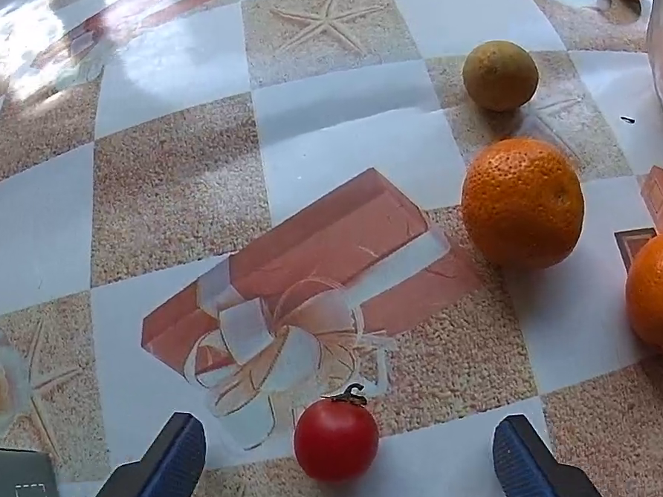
Left or right: which direction should I push the grey box seen at column 8, row 481 to widen its gap from the photo's centre line? Answer in JSON.
=> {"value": "left"}
Would the grey box seen at column 8, row 481 sit on the left once the photo is rotated through 180 degrees? Answer in JSON.
=> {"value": "no"}
